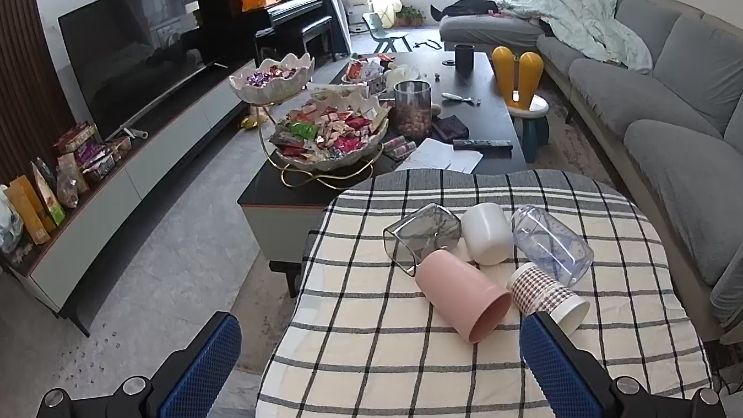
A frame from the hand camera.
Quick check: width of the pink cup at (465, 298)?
66 mm
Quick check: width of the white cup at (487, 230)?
65 mm
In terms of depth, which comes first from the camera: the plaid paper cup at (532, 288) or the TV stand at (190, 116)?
the plaid paper cup
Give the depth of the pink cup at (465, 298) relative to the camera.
354 mm
